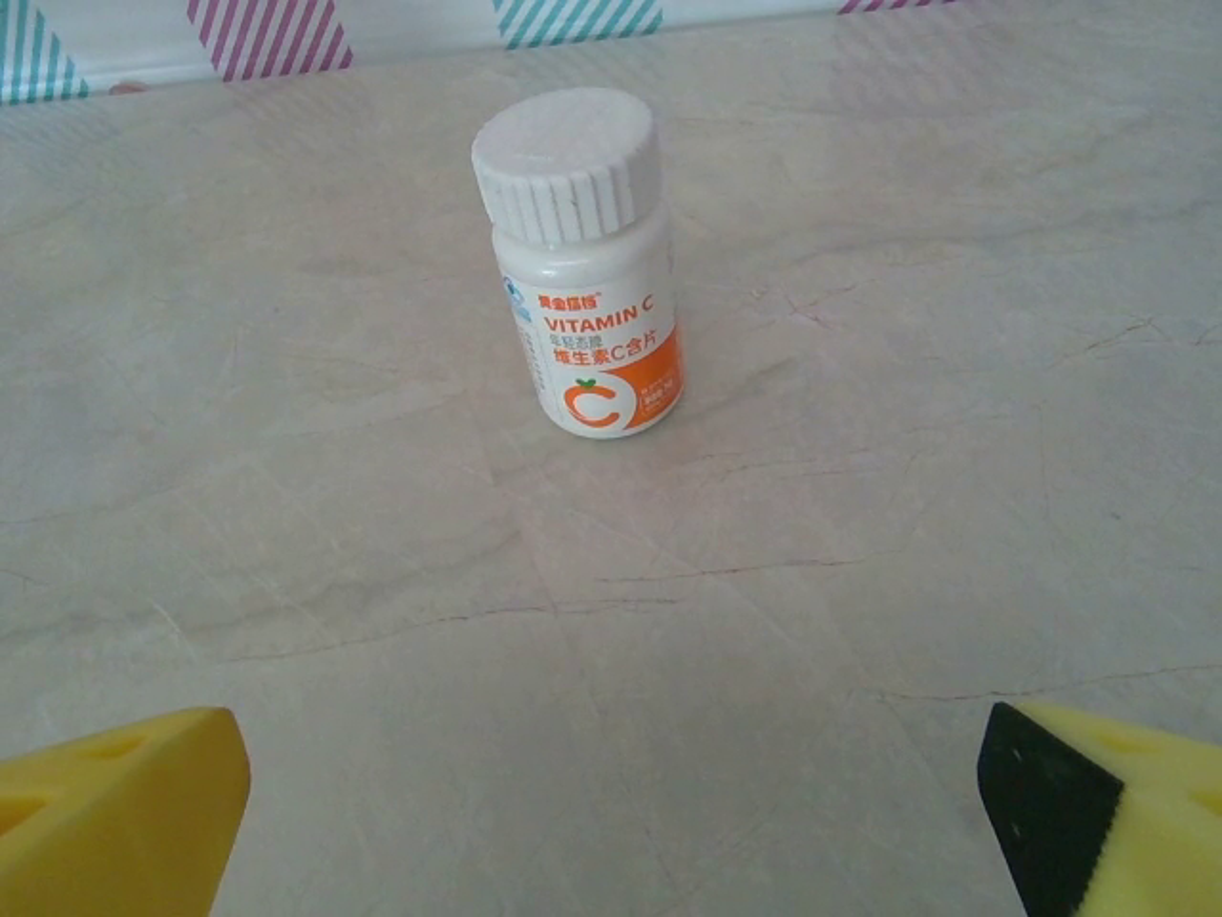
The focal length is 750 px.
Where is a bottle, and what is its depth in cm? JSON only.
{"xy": [579, 268], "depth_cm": 16.8}
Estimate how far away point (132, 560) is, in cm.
21.4
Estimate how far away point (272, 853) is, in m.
0.16
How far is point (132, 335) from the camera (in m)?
0.28
